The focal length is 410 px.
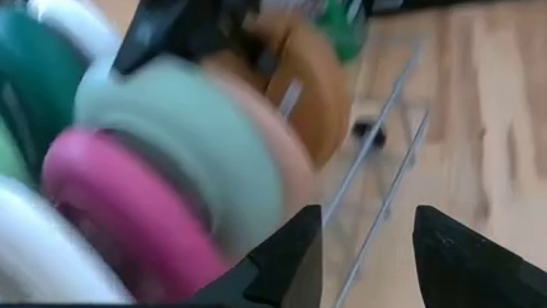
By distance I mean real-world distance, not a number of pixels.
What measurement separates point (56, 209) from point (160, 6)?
164 mm

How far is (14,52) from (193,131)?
10.63 inches

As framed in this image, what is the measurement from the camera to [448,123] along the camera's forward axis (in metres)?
0.482

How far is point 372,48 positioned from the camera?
0.644 metres

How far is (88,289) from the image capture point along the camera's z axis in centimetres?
21.2

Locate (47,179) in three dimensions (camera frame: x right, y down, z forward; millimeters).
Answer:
(-158, 18, 307)

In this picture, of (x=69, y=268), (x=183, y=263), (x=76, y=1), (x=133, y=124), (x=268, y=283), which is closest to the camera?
(x=268, y=283)

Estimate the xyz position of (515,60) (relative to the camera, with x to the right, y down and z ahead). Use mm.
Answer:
(324, -126, 515)

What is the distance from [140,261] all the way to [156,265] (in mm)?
14

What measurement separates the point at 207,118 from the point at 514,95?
0.389m

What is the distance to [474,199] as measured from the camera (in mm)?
399

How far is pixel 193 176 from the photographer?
292 millimetres

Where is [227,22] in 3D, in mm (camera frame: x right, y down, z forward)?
(-32, -95, 301)

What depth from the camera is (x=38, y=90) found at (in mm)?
440

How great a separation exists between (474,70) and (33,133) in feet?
1.766

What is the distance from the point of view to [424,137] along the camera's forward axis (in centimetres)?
47.9

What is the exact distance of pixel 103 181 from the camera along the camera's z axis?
0.856 ft

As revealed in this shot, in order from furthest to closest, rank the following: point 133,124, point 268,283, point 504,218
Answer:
1. point 504,218
2. point 133,124
3. point 268,283

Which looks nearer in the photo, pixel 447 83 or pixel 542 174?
pixel 542 174

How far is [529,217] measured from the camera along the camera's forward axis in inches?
14.36

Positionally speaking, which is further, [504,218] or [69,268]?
[504,218]

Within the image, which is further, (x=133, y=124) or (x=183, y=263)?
(x=133, y=124)

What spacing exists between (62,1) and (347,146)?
357 mm
